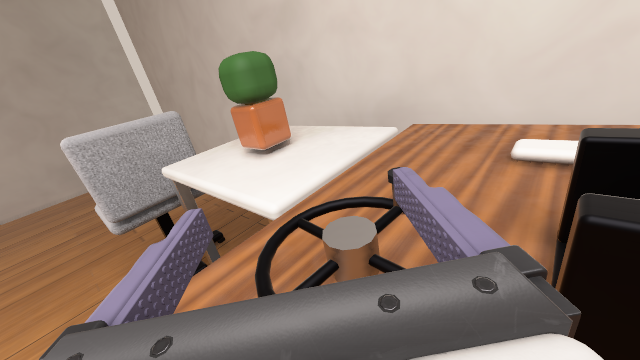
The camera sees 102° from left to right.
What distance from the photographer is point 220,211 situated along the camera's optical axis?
2.333 metres

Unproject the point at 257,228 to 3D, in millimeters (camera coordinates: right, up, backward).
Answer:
(-473, -367, -1958)

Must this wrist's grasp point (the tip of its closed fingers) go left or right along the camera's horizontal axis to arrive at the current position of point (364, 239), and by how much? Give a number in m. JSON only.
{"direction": "right", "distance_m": 0.045}

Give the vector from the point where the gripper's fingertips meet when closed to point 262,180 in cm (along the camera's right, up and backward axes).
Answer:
(-15.8, 1.2, -61.2)

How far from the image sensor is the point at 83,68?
11.301ft

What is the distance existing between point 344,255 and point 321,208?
8.9cm

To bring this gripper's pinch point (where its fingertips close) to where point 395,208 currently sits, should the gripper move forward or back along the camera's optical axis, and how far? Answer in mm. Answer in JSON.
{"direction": "forward", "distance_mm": 94}

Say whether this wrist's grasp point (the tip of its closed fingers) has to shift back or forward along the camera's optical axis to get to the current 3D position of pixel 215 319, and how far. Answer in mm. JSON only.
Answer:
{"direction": "back", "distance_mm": 91}

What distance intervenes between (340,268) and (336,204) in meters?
0.088

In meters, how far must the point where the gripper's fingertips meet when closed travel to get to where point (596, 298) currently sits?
0.222

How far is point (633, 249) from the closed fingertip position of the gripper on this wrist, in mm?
207

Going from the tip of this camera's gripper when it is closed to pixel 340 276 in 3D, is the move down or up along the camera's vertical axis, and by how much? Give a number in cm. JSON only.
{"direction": "down", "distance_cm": 6.2}

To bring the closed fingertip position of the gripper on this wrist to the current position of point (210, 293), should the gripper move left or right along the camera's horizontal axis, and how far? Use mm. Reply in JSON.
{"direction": "left", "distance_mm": 148}

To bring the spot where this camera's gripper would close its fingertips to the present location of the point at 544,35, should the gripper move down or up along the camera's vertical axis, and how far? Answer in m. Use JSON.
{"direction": "up", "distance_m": 0.493}

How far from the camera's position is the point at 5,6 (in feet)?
9.538

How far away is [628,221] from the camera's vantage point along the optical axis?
0.159 meters

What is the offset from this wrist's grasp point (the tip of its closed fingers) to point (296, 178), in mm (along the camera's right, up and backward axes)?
(-55, 18, -577)

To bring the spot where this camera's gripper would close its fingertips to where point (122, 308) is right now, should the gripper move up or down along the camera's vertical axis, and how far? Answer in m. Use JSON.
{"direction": "down", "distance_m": 0.030}

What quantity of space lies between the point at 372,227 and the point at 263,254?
94mm

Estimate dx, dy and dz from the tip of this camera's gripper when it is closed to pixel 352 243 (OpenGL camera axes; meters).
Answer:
(0.036, -0.033, -0.040)
